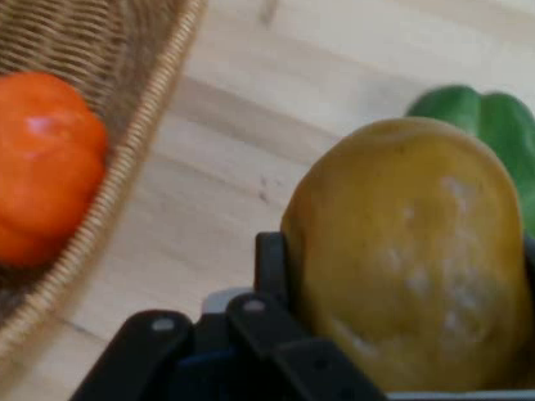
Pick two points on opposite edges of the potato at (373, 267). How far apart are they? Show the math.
Physical span: about 4.8 cm
Endpoints: (291, 280), (522, 245)
Span in the image = sqrt((522 - 291)^2 + (280 - 245)^2) = 234 px
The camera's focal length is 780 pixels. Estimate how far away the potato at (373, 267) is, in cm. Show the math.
Depth = focal length * physical span / span in the image = 780 * 4.8 / 234 = 16.0 cm
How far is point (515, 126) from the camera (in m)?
0.337
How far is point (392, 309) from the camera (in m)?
0.148
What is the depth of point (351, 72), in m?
0.421
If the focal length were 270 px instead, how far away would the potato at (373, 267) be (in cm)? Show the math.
Depth = focal length * physical span / span in the image = 270 * 4.8 / 234 = 5.5 cm
